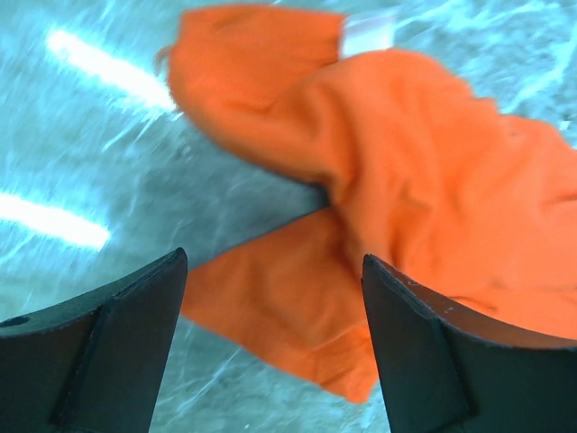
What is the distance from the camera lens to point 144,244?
187 mm

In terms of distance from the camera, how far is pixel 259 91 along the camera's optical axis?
171 mm

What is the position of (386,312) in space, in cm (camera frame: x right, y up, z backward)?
(3.2, -3.0, -11.3)

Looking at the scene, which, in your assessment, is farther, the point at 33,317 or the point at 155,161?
the point at 155,161

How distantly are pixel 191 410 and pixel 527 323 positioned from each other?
29.1 centimetres

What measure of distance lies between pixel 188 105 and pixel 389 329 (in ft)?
0.430

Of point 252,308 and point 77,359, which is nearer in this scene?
point 77,359

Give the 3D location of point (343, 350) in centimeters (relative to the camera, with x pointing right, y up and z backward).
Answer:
(3.7, -8.6, -23.0)

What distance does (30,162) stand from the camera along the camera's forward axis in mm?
162

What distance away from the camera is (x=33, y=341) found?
0.061m

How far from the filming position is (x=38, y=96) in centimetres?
15.8

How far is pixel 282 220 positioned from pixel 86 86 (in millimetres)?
121

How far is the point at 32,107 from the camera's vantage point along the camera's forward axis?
0.519ft

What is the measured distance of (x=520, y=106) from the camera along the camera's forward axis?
0.258 meters

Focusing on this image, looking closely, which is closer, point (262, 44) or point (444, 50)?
point (262, 44)

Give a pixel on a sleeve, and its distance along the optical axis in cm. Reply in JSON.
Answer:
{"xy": [297, 307], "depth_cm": 20.9}

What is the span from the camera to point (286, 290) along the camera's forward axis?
204 mm

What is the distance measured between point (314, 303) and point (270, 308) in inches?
1.04
